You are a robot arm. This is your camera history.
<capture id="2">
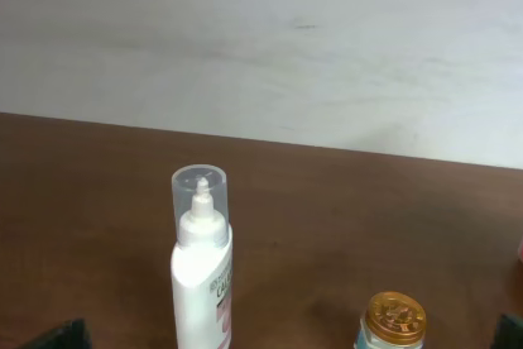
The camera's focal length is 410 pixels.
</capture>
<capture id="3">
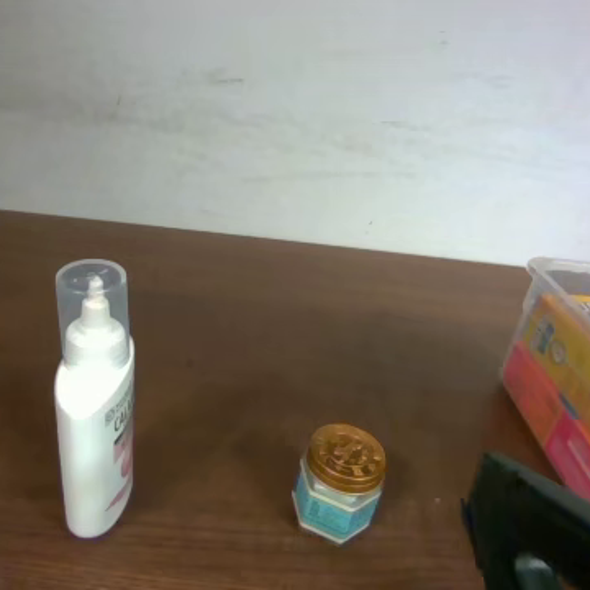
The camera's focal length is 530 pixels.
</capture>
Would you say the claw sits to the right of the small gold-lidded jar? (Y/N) N
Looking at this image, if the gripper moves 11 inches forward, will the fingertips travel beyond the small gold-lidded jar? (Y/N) Y
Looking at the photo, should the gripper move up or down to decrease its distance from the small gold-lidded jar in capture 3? down
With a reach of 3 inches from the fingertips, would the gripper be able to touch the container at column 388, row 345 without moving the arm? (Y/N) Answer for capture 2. N
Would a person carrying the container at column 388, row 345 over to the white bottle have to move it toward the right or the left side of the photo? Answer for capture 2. left
